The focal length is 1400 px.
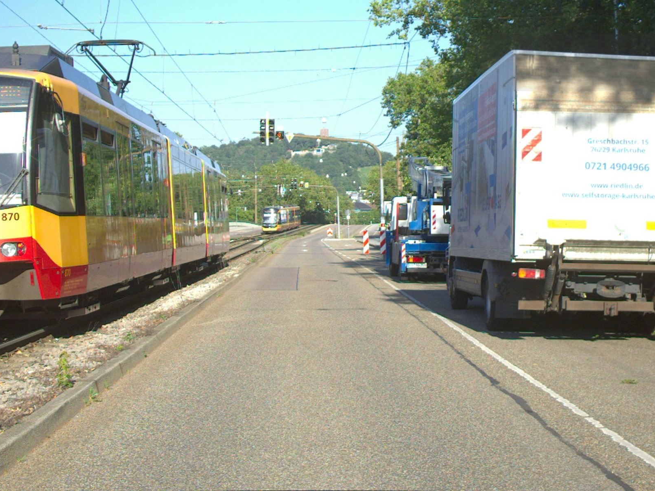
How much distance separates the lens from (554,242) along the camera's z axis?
1745cm

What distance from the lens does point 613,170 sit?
57.3 ft

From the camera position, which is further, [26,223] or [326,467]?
[26,223]

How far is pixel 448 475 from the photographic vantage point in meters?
8.57

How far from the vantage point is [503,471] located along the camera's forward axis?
8.61m

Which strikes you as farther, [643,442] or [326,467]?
[643,442]

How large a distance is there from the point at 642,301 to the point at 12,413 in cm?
972

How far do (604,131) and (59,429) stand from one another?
9.58m

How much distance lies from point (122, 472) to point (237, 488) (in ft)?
2.84

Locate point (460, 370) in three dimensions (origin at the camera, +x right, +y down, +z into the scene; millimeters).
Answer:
(1378, 1295, 14579)

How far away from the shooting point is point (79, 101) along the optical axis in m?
18.2

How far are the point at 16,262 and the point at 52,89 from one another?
2238 mm

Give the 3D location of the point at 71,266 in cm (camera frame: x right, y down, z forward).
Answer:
(-322, 27, 1761)

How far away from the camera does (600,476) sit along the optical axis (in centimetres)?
859

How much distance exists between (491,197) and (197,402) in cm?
969

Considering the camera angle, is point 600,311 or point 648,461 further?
point 600,311

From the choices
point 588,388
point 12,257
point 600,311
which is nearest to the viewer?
point 588,388

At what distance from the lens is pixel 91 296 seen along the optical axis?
19360 mm

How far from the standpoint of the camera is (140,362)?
570 inches

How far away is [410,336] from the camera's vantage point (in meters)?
18.9

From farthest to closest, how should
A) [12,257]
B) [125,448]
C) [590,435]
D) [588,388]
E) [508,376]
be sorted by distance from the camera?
[12,257], [508,376], [588,388], [590,435], [125,448]

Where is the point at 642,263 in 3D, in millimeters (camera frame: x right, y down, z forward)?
(3939, 220, 17580)

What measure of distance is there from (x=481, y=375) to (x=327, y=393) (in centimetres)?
220
